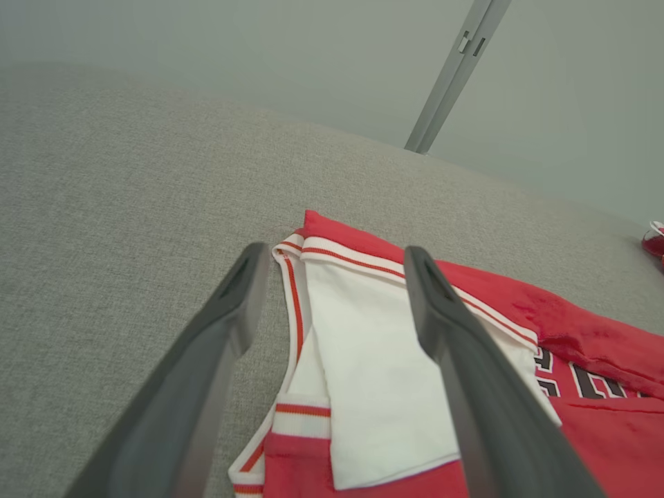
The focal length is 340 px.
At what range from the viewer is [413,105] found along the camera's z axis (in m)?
0.708

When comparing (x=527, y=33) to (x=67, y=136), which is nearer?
(x=67, y=136)

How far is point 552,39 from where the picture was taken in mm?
635

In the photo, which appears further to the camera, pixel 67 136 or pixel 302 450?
pixel 67 136

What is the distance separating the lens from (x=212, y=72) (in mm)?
647

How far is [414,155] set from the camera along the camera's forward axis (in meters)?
0.447

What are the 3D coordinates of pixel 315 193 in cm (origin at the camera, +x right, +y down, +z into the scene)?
(-1.4, -4.9, 29.4)

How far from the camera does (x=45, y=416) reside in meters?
0.138

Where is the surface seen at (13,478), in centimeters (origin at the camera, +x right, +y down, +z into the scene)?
(-12.5, 9.0, 12.3)

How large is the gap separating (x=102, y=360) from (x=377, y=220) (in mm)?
217

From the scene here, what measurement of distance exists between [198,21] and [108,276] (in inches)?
23.80

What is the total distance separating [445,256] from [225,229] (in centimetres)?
17.9

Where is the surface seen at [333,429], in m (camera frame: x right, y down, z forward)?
(0.001, 0.078, 0.148)

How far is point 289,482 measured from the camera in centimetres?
13.7

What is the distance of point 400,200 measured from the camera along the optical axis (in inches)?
12.97

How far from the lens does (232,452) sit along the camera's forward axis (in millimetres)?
153

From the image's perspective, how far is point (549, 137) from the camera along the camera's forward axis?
0.777 metres

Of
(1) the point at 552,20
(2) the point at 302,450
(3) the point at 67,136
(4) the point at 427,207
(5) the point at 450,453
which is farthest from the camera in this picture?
(1) the point at 552,20

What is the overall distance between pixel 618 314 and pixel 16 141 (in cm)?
52.3

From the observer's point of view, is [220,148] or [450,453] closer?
[450,453]

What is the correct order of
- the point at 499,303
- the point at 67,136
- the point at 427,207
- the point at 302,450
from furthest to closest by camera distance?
the point at 427,207 → the point at 67,136 → the point at 499,303 → the point at 302,450

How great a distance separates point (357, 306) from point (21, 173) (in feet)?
0.794

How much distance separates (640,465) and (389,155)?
1.150 feet
